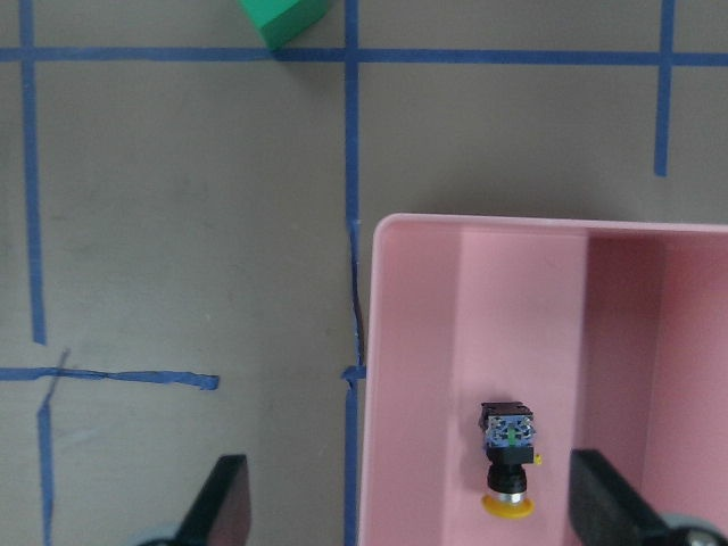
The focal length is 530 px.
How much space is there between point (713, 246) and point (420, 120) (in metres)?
0.222

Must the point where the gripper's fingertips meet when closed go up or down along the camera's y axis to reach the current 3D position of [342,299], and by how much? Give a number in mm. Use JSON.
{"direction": "up", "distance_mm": 39}

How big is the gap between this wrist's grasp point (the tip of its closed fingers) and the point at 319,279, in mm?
250

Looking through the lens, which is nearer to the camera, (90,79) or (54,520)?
(90,79)

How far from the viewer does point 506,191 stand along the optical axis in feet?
1.306

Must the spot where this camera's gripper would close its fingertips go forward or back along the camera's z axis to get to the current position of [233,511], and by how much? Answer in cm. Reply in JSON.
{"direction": "back", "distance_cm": 3.0}

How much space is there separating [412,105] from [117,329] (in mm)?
279

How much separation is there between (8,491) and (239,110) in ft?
1.132

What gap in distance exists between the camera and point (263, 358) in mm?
405

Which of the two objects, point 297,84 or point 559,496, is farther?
point 559,496

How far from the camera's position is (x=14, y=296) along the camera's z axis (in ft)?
1.303

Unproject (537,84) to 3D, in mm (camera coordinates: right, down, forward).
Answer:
(128, -142, 392)

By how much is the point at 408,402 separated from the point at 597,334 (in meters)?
0.155

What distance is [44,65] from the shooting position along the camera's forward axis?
1.259 feet

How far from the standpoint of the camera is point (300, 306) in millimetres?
402

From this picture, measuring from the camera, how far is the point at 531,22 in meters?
0.389

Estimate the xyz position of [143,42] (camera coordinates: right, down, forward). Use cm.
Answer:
(-16.1, -16.9, 38.4)

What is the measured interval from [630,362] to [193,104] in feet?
1.264

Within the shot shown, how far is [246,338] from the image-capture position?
40.3cm

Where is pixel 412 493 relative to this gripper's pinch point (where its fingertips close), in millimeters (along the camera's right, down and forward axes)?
(24, 112, 251)

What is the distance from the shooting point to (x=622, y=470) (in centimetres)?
41.7

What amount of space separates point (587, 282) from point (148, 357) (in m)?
0.340

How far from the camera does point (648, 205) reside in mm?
401

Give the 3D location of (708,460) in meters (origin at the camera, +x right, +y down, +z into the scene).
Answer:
(0.236, 0.128, 0.363)
